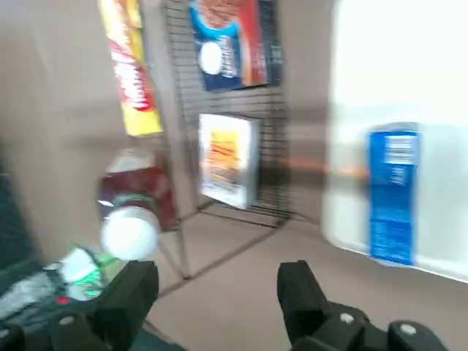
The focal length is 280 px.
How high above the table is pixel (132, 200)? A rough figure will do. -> Its height is 0.29 m.
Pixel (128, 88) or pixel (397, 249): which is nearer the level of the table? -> It's pixel (397, 249).
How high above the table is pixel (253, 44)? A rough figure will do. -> It's 0.06 m up.
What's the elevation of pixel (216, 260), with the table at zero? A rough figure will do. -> Its height is 0.00 m.
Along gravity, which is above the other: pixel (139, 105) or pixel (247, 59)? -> It's pixel (139, 105).
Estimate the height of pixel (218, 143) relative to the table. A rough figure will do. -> It's 0.05 m up.
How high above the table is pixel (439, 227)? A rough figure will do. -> It's 0.00 m up.
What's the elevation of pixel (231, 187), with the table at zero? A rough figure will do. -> It's 0.05 m up.
